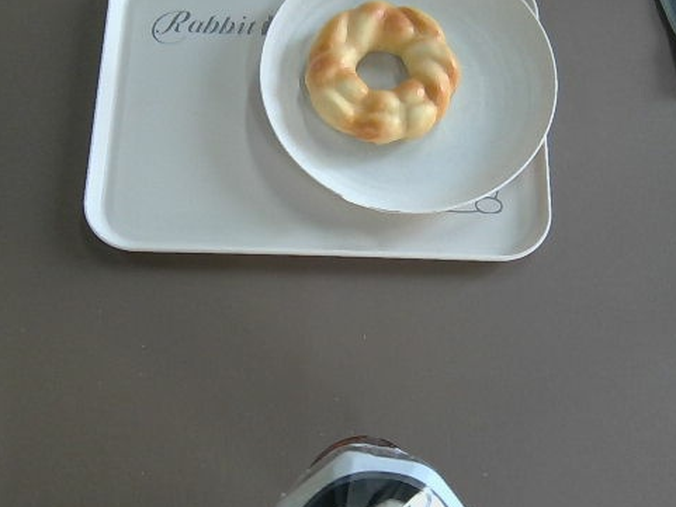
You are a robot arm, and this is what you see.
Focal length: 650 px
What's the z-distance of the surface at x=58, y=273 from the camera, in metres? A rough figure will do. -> Around 0.43 m.
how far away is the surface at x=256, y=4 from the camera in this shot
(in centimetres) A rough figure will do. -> The surface at x=256, y=4 sits about 48 cm away.
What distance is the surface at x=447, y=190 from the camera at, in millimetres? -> Looks like 443 mm.
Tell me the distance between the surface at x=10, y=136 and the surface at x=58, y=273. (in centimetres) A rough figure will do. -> My estimate is 10 cm.
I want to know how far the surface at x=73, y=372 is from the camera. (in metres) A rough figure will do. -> I'd estimate 0.41 m.
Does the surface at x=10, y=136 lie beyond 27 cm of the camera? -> Yes.
